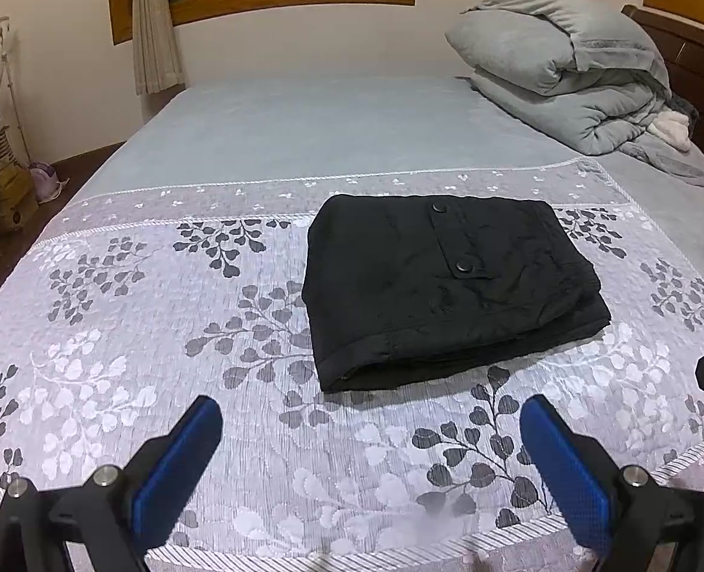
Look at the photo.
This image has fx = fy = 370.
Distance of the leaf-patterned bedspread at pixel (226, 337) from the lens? ~38.2 centimeters.
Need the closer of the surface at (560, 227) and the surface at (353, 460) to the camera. The surface at (353, 460).
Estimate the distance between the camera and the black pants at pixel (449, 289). ~33.0 centimeters.
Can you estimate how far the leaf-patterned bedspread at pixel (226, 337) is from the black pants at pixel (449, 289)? ~23.9 centimeters.
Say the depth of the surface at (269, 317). ~40.8 centimeters.
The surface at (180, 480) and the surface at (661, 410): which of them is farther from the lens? The surface at (661, 410).
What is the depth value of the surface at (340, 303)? ~31.9 centimeters.
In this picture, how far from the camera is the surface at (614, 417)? ~29.1 centimeters.
